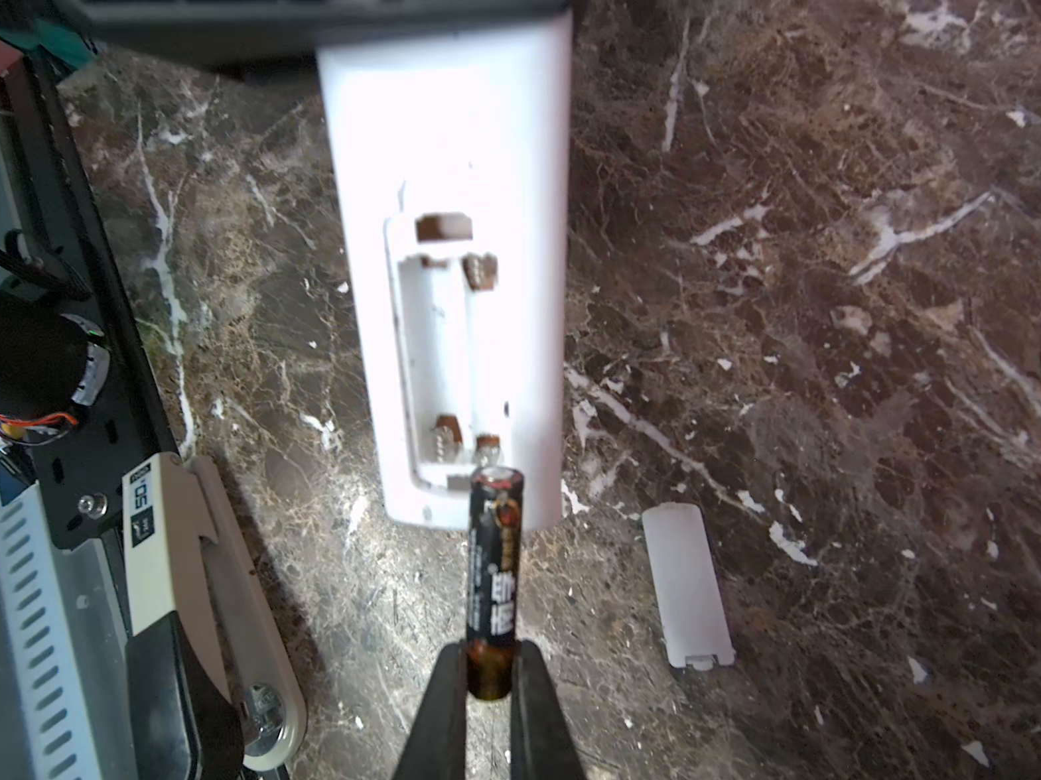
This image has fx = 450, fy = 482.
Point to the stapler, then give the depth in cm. x=176, y=585, 19.6 centimeters
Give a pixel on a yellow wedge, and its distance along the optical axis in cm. no yellow wedge in view
